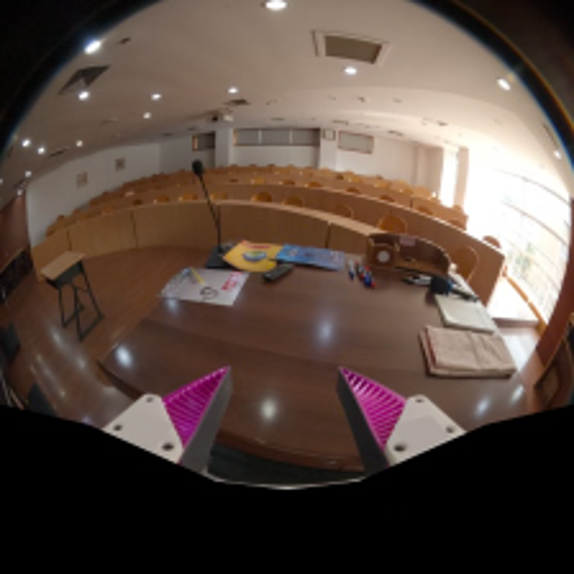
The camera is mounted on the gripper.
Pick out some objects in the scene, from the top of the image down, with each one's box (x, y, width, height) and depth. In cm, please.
black gooseneck microphone: [192, 159, 39, 110], 86.3 cm
wooden chair: [282, 195, 23, 13], 326.3 cm
wooden chair: [333, 205, 21, 13], 278.4 cm
wooden chair: [377, 213, 30, 20], 259.0 cm
wooden desk organizer: [366, 233, 85, 44], 93.7 cm
yellow book: [223, 241, 59, 31], 92.2 cm
blue book: [274, 243, 72, 26], 95.9 cm
wooden chair: [448, 246, 31, 36], 181.0 cm
black remote control: [261, 264, 34, 18], 81.4 cm
white notebook: [436, 295, 61, 38], 61.6 cm

